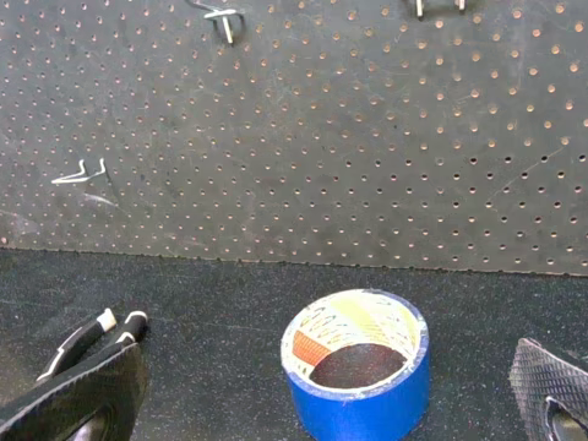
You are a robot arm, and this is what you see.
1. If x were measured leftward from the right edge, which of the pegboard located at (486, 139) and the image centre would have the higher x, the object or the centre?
The centre.
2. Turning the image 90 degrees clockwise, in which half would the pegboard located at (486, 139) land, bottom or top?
Bottom.
